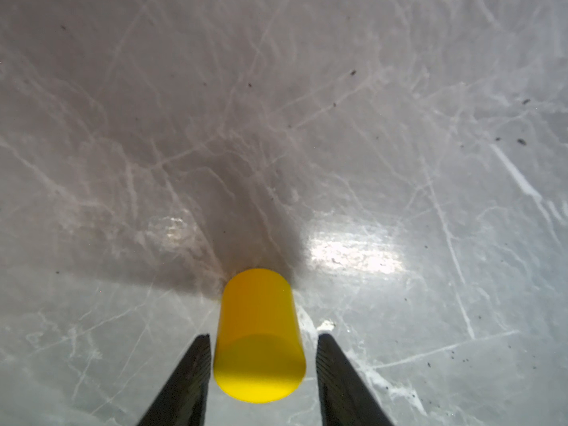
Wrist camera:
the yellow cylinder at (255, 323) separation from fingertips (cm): 1.8
